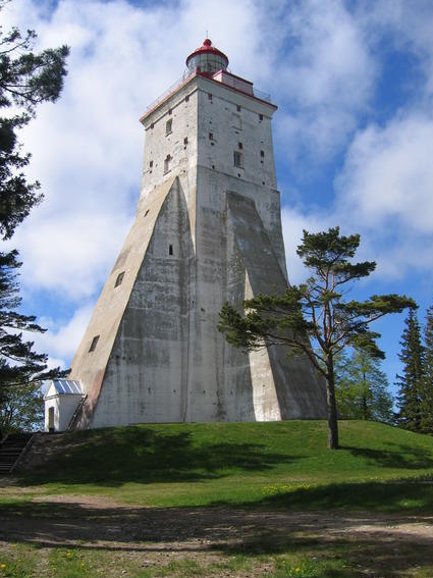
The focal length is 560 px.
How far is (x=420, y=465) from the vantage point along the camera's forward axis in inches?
780

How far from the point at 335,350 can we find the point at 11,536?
59.7 ft

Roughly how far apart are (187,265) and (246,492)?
18966 mm

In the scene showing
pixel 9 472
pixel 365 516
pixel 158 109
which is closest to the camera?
pixel 365 516

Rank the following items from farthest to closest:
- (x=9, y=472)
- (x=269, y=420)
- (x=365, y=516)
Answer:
(x=269, y=420), (x=9, y=472), (x=365, y=516)

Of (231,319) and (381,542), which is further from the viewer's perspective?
(231,319)

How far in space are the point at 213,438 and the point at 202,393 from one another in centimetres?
667

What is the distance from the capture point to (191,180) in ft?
108

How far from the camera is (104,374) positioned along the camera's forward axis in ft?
86.8

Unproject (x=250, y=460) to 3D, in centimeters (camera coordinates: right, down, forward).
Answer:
(121, 615, 2013)

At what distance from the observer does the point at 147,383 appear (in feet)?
90.7

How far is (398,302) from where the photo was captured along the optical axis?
20.7 meters

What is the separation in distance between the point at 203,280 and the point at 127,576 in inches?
979

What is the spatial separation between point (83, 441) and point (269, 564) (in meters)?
17.3

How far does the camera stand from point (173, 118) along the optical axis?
3595 cm

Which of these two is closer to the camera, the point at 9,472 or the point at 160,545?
the point at 160,545

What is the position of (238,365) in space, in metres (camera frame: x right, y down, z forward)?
(1.16, 3.97, 29.10)

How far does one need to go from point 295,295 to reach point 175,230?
40.4 feet

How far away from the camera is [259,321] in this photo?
70.2 feet

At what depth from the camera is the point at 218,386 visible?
96.8 feet

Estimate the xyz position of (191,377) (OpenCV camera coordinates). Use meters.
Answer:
(-1.31, 4.57, 28.86)

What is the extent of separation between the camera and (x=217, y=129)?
3454 centimetres

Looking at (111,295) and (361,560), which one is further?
(111,295)
